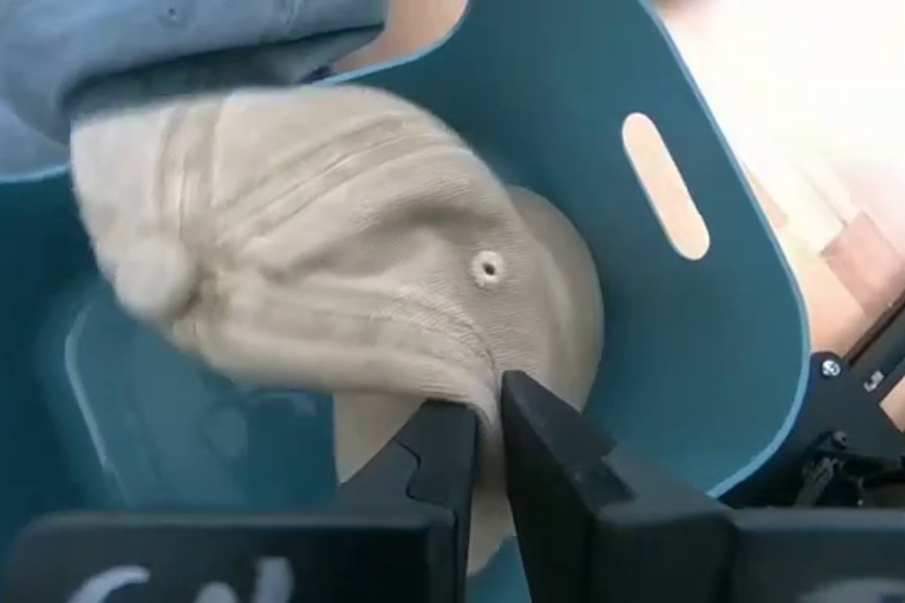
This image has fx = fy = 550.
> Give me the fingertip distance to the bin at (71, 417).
21.6 cm
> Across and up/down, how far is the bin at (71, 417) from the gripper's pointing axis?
left by 17.2 cm and down by 7.5 cm
